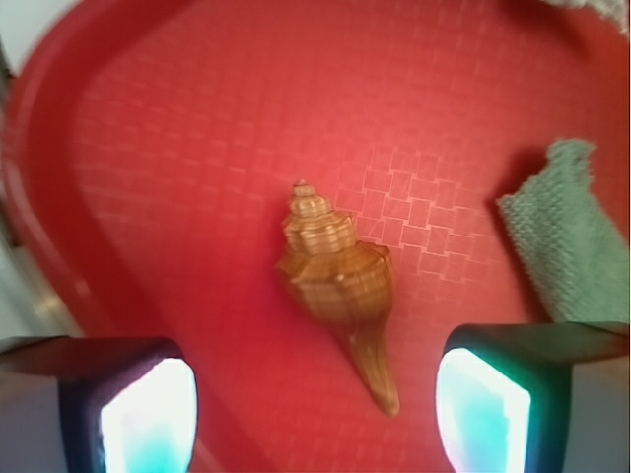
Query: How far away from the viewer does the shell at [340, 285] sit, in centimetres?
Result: 9.2 centimetres
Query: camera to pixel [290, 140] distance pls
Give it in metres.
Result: 0.114 metres
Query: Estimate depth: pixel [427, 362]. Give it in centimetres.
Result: 11.8 centimetres
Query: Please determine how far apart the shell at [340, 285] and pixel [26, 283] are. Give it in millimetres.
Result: 116 millimetres
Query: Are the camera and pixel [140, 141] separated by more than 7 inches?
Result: no
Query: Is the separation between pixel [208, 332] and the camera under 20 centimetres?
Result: yes
